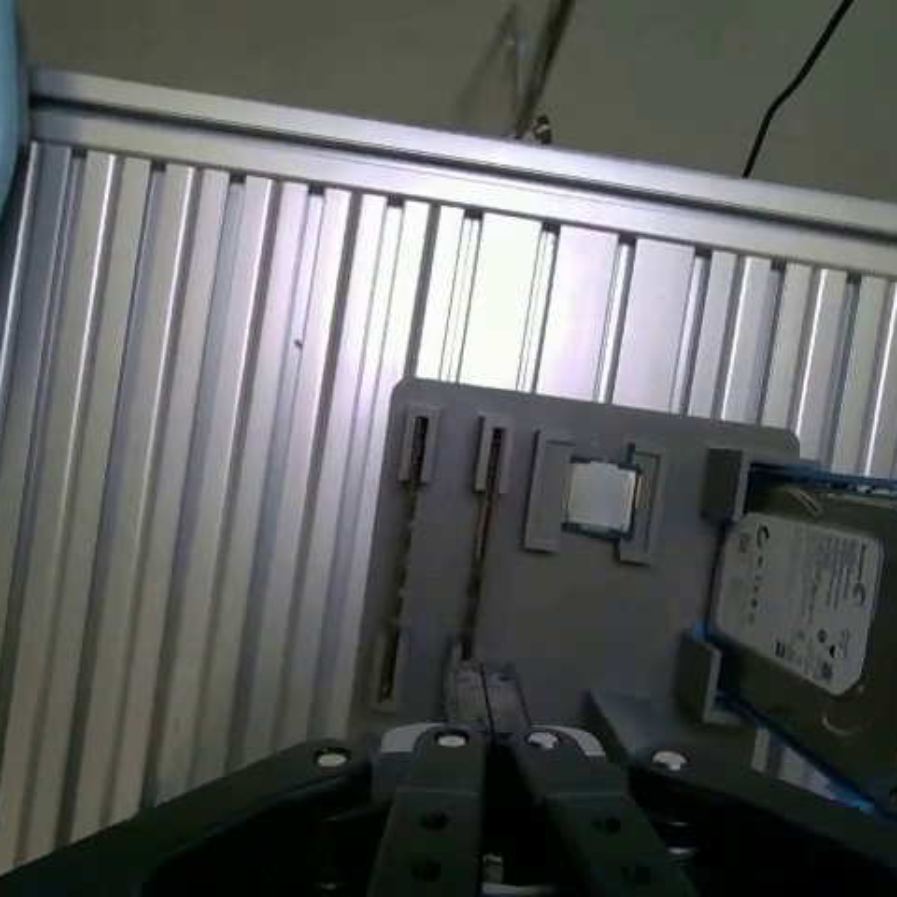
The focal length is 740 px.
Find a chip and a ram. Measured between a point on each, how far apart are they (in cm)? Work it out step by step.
Chip: pixel (598, 498), depth ≈ 35.7 cm
Ram: pixel (481, 550), depth ≈ 36.1 cm
Gap in the image plane ≈ 6.2 cm
Depth gap = 36.1 - 35.7 = 0.4 cm
Straight-line distance = √(gap in the image plane² + depth gap²) = √(6.2² + 0.4²) = 6.2 cm
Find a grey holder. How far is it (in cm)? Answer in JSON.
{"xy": [576, 626], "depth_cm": 36.7}
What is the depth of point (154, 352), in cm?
36.6
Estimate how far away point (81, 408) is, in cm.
36.7
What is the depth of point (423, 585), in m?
0.36
